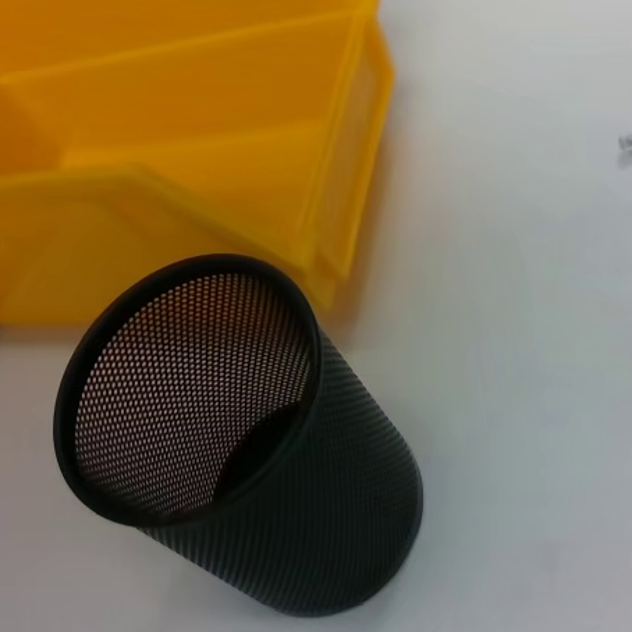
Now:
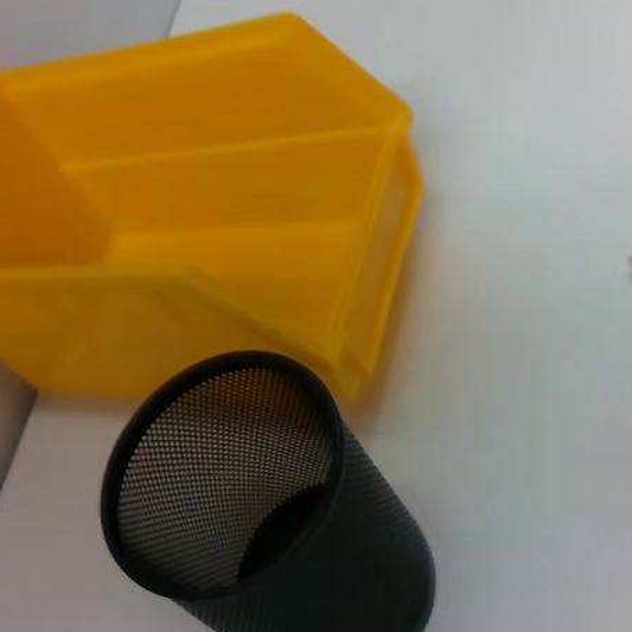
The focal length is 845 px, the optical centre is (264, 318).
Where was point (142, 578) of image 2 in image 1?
[103, 508]
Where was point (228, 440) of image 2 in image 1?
[195, 358]
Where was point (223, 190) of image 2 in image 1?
[178, 94]
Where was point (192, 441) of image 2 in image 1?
[155, 360]
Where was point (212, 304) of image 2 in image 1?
[167, 207]
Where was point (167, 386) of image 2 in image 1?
[122, 299]
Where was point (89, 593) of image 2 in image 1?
[57, 531]
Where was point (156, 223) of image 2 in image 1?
[108, 137]
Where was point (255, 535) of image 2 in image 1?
[230, 459]
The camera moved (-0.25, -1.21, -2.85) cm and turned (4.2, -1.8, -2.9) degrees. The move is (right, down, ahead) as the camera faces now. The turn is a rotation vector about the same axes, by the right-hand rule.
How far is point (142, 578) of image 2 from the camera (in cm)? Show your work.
Match in image 1: (103, 508)
Lens distortion: small
Corrected for the turn = (103, 508) rotated by (-4.2, 1.8, 2.9) degrees = (116, 565)
Parallax in x = 116 − 142 = -26 px
Pixels from centre = 116 − 264 = -148 px
Depth = (focal length × move right − pixels from centre × move ahead) / parallax = (845 × (-0.25) − (-148) × (-2.85)) / (-26) = (-211.25 − 421.8) / (-26) = -633.05 / (-26) = 24.3 cm
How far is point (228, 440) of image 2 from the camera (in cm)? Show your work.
Match in image 1: (195, 358)
Lens distortion: small
Corrected for the turn = (195, 358) rotated by (-4.2, 1.8, 2.9) degrees = (218, 417)
Parallax in y = 417 − 440 = -23 px
Pixels from centre = 417 − 318 = 99 px
Depth = (focal length × move down − pixels from centre × move ahead) / parallax = (845 × (-1.21) − 99 × (-2.85)) / (-23) = (-1022.45 − (-282.15)) / (-23) = -740.3 / (-23) = 32.2 cm
